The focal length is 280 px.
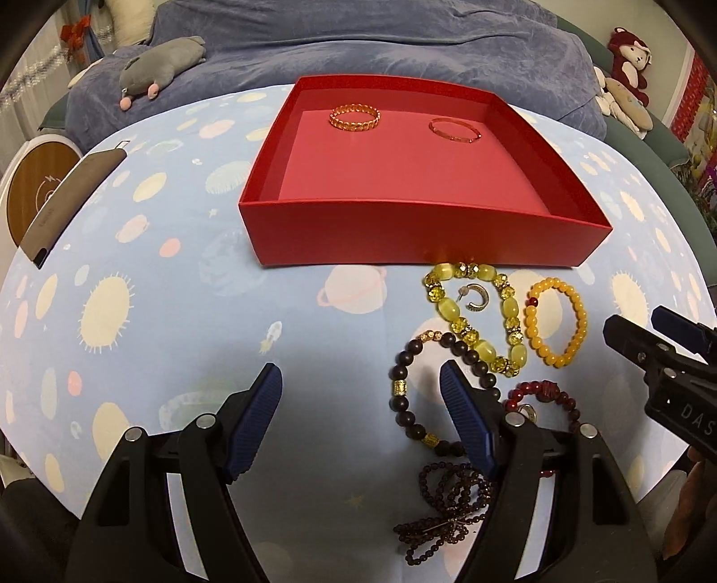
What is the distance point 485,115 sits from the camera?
0.904 feet

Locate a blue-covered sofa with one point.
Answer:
[359,45]

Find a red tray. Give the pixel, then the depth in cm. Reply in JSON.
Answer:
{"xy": [403, 233], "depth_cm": 14.0}

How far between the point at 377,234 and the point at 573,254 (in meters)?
0.15

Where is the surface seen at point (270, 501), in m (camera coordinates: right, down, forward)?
(-0.043, 0.101, 0.100)

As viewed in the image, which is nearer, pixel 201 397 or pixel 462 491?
pixel 462 491

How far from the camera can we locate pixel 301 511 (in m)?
0.10

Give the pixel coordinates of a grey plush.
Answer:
(157, 67)

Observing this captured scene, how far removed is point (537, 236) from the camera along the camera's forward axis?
14.1 cm

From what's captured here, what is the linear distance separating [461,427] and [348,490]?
65 mm

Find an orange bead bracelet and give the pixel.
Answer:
(558,323)

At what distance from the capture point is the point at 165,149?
25.3 cm

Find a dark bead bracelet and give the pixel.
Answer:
[412, 395]

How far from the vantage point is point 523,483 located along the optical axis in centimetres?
4.4

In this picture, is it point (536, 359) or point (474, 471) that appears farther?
point (536, 359)

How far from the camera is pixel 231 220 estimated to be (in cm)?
18.5

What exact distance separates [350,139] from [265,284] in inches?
6.77

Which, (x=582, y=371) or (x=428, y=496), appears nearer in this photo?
(x=428, y=496)

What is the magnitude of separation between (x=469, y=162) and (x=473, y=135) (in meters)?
0.07

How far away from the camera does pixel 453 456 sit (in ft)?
0.37

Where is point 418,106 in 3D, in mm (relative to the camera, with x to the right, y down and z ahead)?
(72, -225, 275)

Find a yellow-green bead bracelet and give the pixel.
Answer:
(475, 314)

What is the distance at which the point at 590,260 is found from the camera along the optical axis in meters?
0.18
